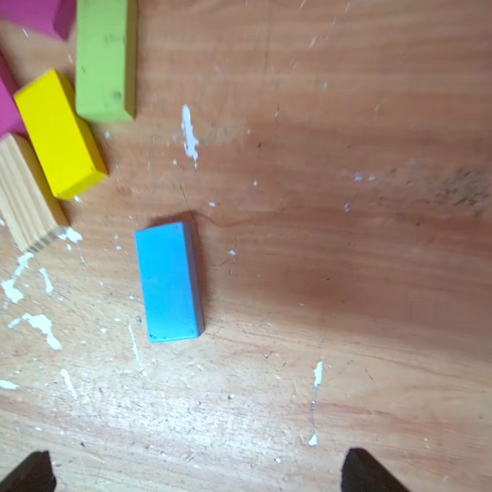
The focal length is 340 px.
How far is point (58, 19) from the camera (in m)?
0.196
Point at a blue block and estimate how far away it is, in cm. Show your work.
Location: (170, 280)
Edge pixels: (141, 286), (198, 278)
Size in the image = √((198 − 141)² + (286 − 278)²) = 58 px
Physical size ≈ 3.1 cm
Distance = focal length × physical size ÷ size in the image = 340 × 3.1 ÷ 58 = 18.2 cm
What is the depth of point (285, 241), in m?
0.179
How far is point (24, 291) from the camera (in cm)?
21.9
